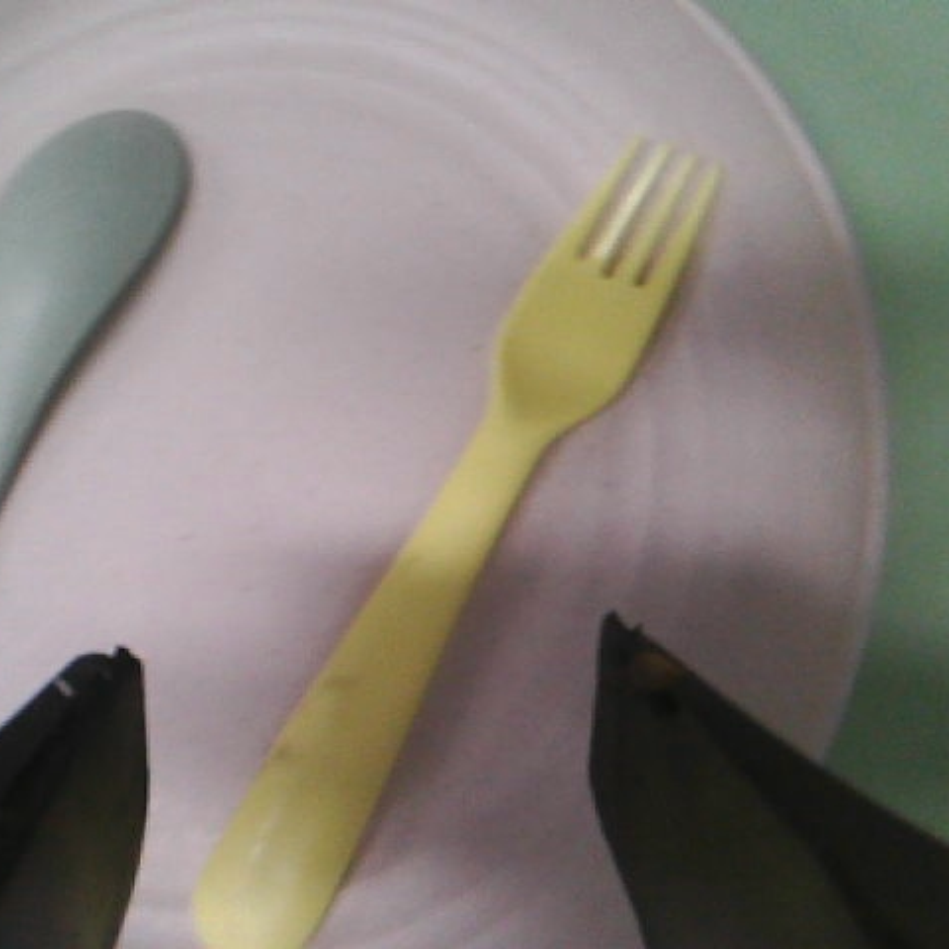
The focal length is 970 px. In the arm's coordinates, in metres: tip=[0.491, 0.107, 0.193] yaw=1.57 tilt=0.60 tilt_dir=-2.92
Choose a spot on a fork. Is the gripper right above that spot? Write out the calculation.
Fork: at (576, 335)
Where the gripper would land: (416, 703)
Offset right in the picture ≈ 0.032 m
Offset up in the picture ≈ 0.065 m
Picture right, in the arm's axes = (cos(yaw), sin(yaw)) = (cos(1.57), sin(1.57)) = (0.001, 1.000)
Picture up, in the arm's axes = (-sin(yaw), cos(yaw)) = (-1.000, 0.001)
Move = offset right × picture right + offset up × picture up = 0.032 × (0.001, 1.000) + 0.065 × (-1.000, 0.001) = (-0.065, 0.032) m
New position = tip + move = (0.491, 0.107) + (-0.065, 0.032) = (0.426, 0.139) m
Distance to move = √((-0.065)² + 0.032²) = 0.072 m
Lined up (within 0.02 m)? 0.072 ≥ 0.02, so no
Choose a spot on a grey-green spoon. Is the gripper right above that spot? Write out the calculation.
Grey-green spoon: at (84, 216)
Where the gripper would land: (416, 703)
Offset right in the picture ≈ -0.061 m
Offset up in the picture ≈ 0.095 m
Picture right, in the arm's axes = (cos(yaw), sin(yaw)) = (cos(1.57), sin(1.57)) = (0.001, 1.000)
Picture up, in the arm's axes = (-sin(yaw), cos(yaw)) = (-1.000, 0.001)
Move = offset right × picture right + offset up × picture up = -0.061 × (0.001, 1.000) + 0.095 × (-1.000, 0.001) = (-0.095, -0.061) m
New position = tip + move = (0.491, 0.107) + (-0.095, -0.061) = (0.396, 0.046) m
Distance to move = √((-0.095)² + (-0.061)²) = 0.113 m
Lined up (within 0.02 m)? 0.113 ≥ 0.02, so no
